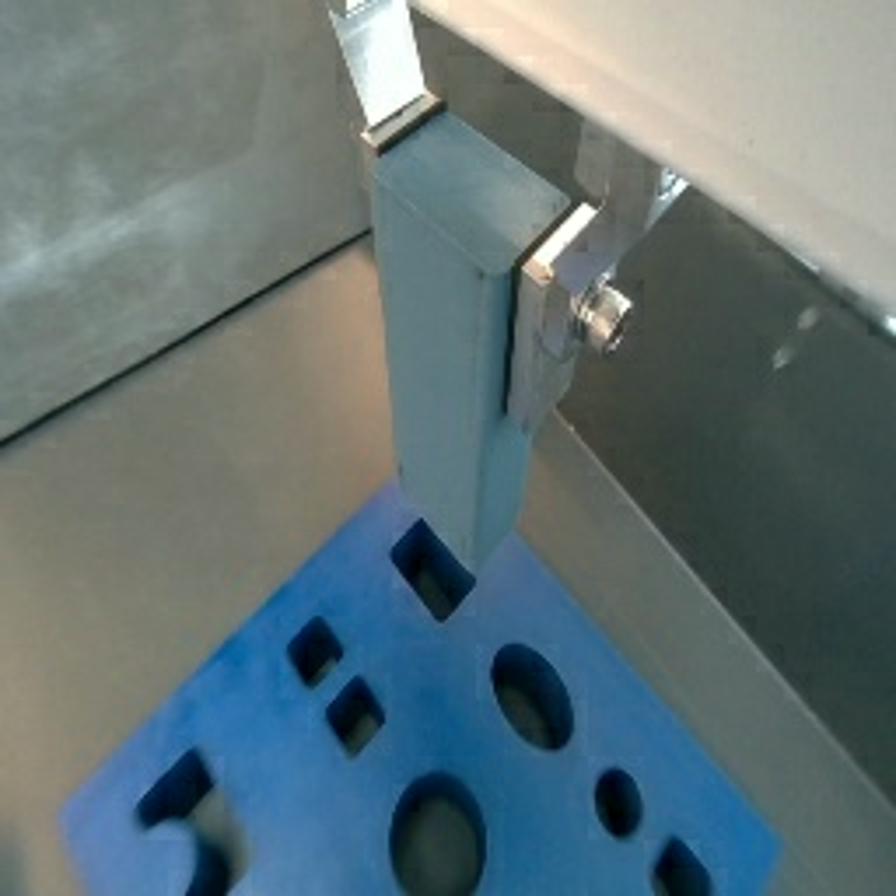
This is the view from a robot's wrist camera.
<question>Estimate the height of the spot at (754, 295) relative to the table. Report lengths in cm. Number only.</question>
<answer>12.3</answer>
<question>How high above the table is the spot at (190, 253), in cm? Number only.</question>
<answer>3.2</answer>
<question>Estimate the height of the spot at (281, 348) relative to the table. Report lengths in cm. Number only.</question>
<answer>0.0</answer>
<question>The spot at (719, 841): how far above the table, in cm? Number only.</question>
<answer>4.9</answer>
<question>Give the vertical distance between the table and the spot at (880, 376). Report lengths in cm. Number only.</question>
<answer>13.2</answer>
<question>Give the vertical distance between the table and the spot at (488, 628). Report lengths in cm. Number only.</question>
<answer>4.9</answer>
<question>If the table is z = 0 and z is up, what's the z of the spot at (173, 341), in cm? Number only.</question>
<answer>0.0</answer>
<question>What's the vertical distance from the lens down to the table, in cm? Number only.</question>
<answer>31.3</answer>
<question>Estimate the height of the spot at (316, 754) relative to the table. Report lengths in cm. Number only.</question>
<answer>4.9</answer>
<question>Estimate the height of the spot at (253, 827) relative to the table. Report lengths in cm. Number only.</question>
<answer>4.9</answer>
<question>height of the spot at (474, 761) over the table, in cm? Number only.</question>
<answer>4.9</answer>
